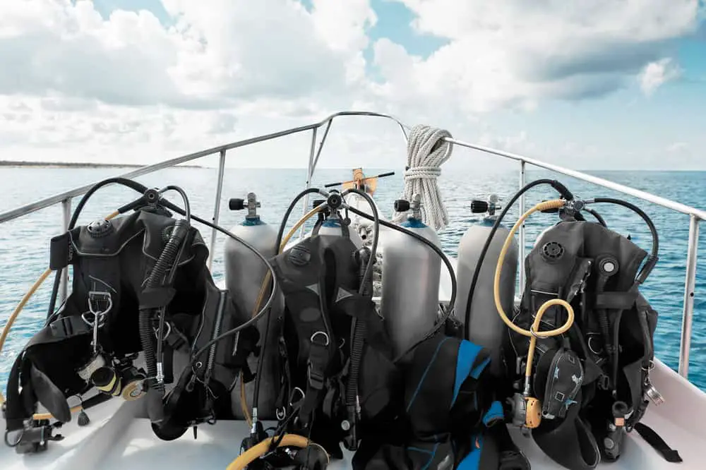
Operator: Where along the depth axis is the gray scuba tank at (248, 292), counting from the camera (meters)?
Robot: approx. 1.78 m
Operator: Estimate the real-world distance between the buoyancy control vest at (332, 343) and the yellow hose loop at (262, 296). Measure in meters.
Robot: approx. 0.31 m
Operator: Camera-to-inflator hose at (149, 316) range (meters)?
Robot: approx. 1.53 m
Operator: What's the depth of the buoyancy control vest at (332, 343) in this frame (meters)?
Robot: approx. 1.55 m
Operator: Is the camera more than 2.9 m away from the black regulator hose at (361, 322)? Yes or no?
Robot: no
Operator: Please tell me the depth of point (231, 401) as seen from the camera. Measure in meters.
Robot: approx. 1.79 m
Operator: From point (472, 253), how far is the inflator hose at (149, 316) (meters)?
Robot: approx. 0.98 m
Operator: What's the distance from my viewpoint to the yellow hose loop at (262, 296) (meters)?
Robot: approx. 1.75 m
